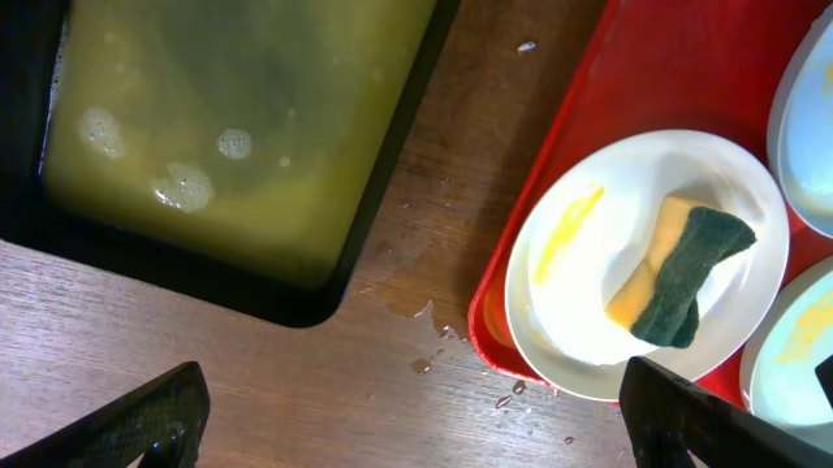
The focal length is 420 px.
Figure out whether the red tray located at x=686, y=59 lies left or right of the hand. right
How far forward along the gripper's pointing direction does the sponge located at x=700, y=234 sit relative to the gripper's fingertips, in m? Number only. 0.155
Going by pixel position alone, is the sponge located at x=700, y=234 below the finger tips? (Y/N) N.
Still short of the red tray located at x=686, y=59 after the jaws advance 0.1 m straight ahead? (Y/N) Y.
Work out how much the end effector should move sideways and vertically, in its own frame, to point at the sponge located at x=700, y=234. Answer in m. right by 0.169, then down by 0.038
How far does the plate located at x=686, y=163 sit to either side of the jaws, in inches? right by 6.7
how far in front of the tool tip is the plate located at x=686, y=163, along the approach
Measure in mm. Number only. 188
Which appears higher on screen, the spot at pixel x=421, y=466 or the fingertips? The fingertips.
